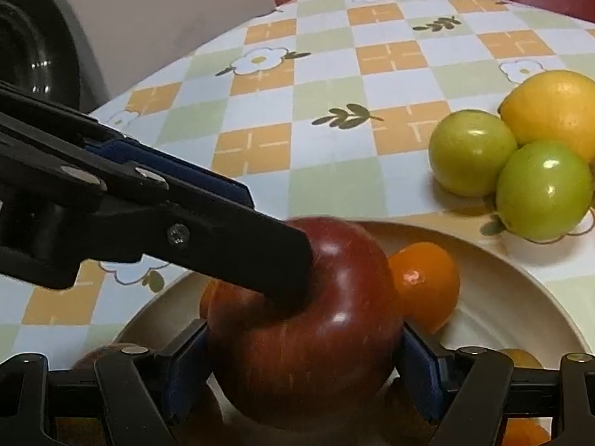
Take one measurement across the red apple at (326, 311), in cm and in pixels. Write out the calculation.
Actual size ≈ 5.6 cm
Endpoints: (223, 391), (388, 265)
Size in pixels = sqrt((388 - 223)^2 + (391 - 265)^2) = 208 px
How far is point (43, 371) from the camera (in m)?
0.079
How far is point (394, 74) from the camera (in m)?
0.367
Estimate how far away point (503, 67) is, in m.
0.346
